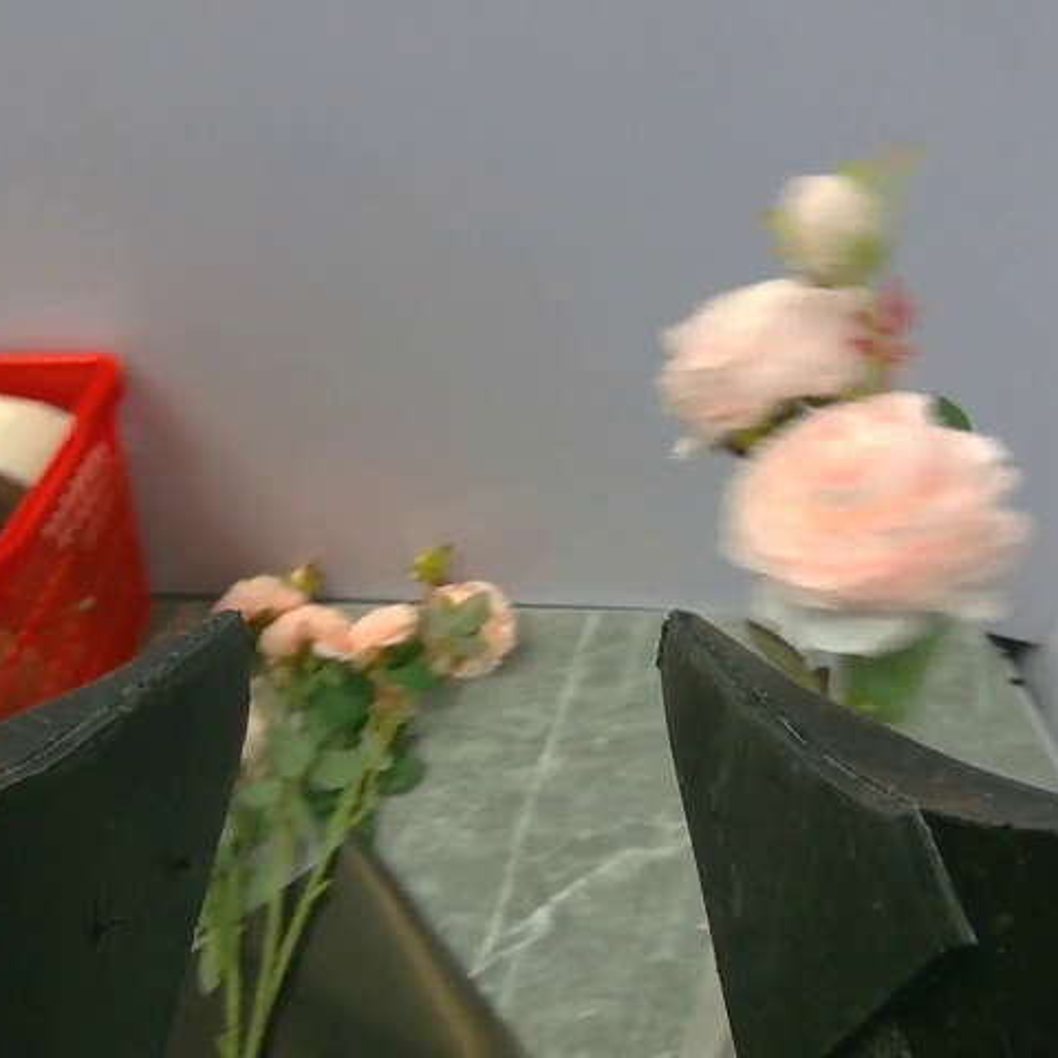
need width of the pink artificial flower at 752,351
39 millimeters
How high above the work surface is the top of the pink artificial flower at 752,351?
429 millimeters
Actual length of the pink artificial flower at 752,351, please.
67 millimeters
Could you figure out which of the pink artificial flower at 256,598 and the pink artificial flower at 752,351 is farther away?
the pink artificial flower at 256,598
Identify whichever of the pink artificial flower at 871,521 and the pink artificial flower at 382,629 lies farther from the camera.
the pink artificial flower at 382,629
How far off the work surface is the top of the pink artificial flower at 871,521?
409 millimeters
